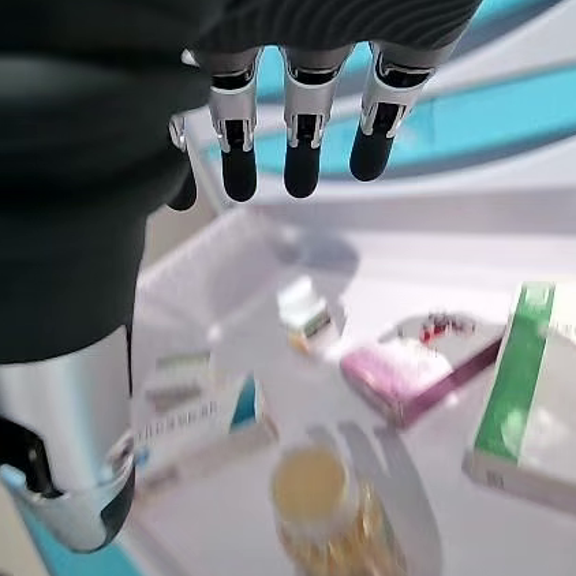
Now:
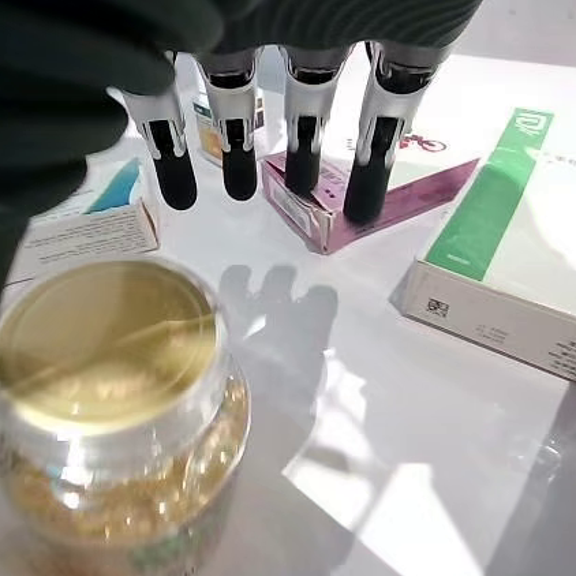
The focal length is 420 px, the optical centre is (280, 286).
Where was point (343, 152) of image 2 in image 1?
[399, 341]
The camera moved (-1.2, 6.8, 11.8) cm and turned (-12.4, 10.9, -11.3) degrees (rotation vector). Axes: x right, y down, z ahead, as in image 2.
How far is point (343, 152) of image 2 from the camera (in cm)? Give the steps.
Match in image 1: (399, 341)
Lens distortion: small
Corrected for the turn = (399, 341) rotated by (12.4, -10.9, 11.3) degrees = (312, 263)
Parallax in y = 263 − 152 = 111 px
Pixels from centre = 263 − 286 = -23 px
Depth = (focal length × move down − pixels from centre × move ahead) / parallax = (420 × 6.8 − (-23) × 11.8) / 111 = (2856 − (-271.4)) / 111 = 3127.4 / 111 = 28.2 cm
